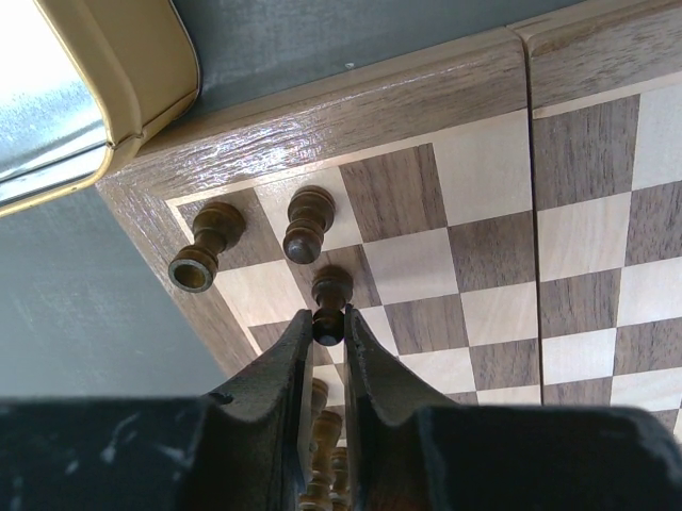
<question>Gripper aimed at the board at pixel (352, 96), within 30 mm?</question>
<answer>No</answer>
<question>To grab the tin at pixel (128, 75), do I steer left or right?</question>
<answer>left</answer>
<question>Measure the gap from the fingertips to the dark pawn at pixel (331, 285). In millimeters, please. Digits only.</question>
<answer>11</answer>
<question>How much approach distance remains between the fingertips and the board at pixel (352, 96) in millimeters? Digits only.</question>
<answer>32</answer>
<question>how far do I still have to push forward to be even with the tin at pixel (128, 75)
In millimeters, please. Digits only.</question>
<answer>20</answer>
